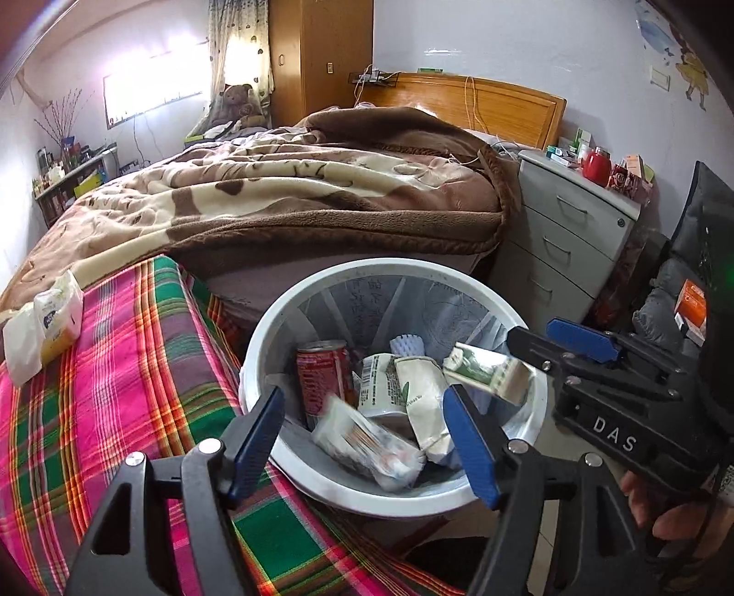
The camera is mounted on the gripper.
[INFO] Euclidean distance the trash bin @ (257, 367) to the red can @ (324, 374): 0.063 metres
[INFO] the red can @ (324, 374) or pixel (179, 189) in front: The red can @ (324, 374)
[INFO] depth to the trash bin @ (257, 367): 0.200 metres
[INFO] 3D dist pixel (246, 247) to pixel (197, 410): 0.294 metres
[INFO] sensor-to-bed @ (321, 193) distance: 0.543 metres
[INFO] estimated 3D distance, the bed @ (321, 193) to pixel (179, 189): 0.418 metres
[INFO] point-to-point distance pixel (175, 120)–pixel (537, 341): 2.756 metres
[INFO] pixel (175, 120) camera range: 1.546 metres
